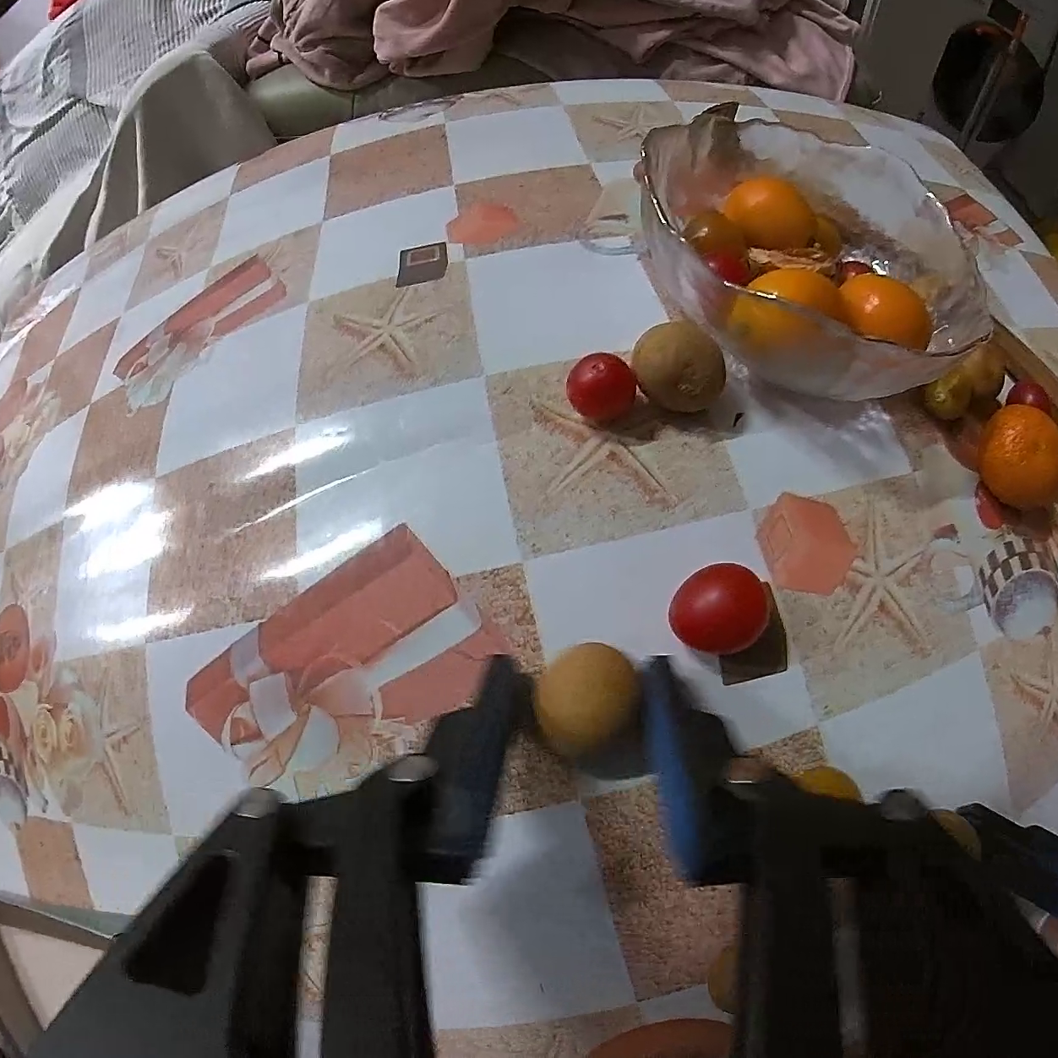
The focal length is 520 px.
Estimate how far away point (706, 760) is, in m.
0.084
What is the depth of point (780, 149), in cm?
16.1
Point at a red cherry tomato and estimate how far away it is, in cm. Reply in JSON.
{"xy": [718, 609], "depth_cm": 11.6}
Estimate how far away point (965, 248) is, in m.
0.130
